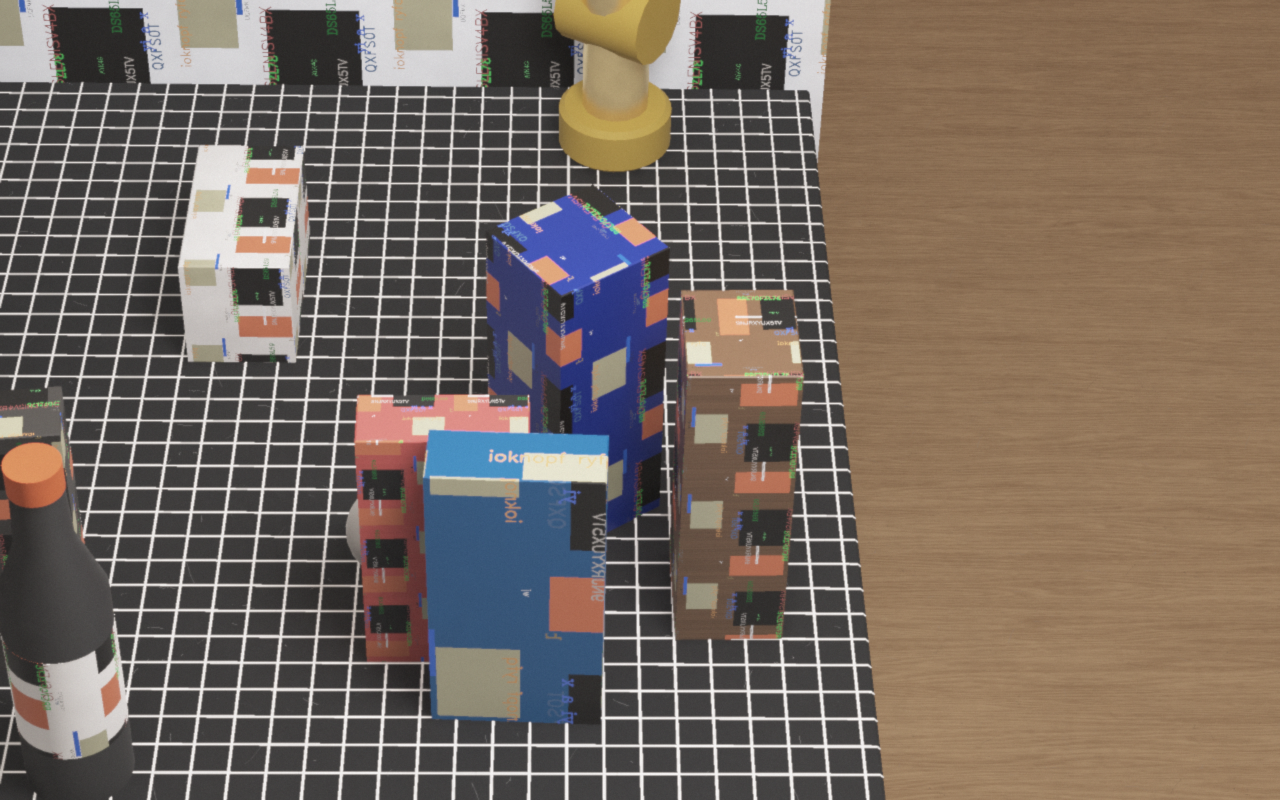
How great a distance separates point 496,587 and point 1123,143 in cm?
223.8

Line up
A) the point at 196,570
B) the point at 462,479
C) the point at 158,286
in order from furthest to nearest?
the point at 158,286
the point at 196,570
the point at 462,479

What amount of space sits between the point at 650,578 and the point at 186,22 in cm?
60.9

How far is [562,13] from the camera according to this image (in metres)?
1.94

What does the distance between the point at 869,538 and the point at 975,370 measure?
31.7 centimetres

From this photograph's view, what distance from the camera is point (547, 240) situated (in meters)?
1.61

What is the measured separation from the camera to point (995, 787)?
9.170ft

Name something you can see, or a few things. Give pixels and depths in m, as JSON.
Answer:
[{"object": "bottle", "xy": [60, 641], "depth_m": 1.465}]

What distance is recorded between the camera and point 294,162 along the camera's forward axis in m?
1.87

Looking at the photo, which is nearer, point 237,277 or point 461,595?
point 461,595

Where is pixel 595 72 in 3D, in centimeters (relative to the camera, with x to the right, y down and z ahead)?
(-3.1, -22.9, 196.6)

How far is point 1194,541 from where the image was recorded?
3066mm

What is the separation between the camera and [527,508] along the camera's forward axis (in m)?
1.49

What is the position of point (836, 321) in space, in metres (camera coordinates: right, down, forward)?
(0.233, -0.093, 3.333)

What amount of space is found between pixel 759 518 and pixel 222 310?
41.6cm

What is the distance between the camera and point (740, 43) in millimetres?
2054

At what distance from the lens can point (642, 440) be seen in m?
1.69

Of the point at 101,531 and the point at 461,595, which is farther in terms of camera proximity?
the point at 101,531
